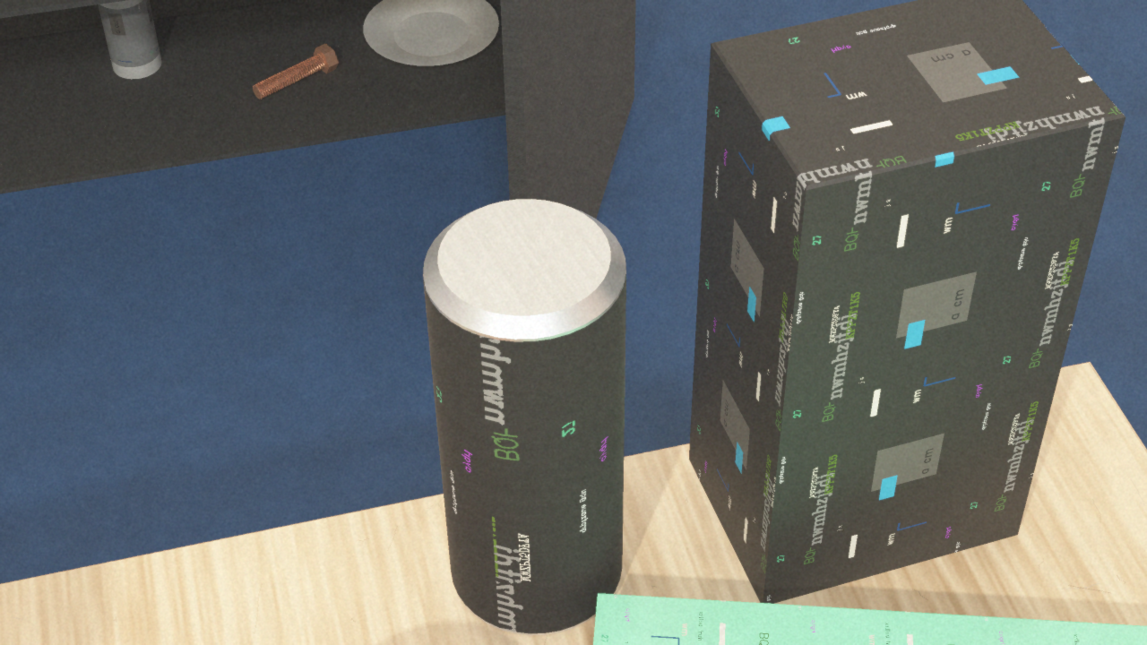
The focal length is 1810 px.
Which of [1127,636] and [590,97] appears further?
[590,97]

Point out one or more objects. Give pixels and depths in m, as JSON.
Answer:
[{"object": "box", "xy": [887, 281], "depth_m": 0.467}]

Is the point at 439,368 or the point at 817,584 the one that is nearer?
the point at 439,368

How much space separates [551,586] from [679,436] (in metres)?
0.995

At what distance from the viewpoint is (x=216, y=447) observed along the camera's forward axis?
59.53 inches

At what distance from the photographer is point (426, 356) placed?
1.586m

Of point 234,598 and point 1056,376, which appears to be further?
point 234,598

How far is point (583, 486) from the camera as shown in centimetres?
50.0

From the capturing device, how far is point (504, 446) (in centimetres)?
48.2

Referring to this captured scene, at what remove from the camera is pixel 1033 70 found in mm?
466

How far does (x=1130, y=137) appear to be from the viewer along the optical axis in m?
1.791

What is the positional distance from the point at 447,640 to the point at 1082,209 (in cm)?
22.4

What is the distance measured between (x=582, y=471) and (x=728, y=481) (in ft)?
0.251

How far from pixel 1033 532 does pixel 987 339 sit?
10.2cm

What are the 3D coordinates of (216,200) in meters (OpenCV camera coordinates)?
(-0.343, -0.118, 1.738)

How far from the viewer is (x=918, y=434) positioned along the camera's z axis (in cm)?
51.7

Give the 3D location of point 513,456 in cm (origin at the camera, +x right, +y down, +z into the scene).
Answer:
(-1.6, 3.6, 48.4)

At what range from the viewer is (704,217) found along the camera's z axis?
51.7 centimetres
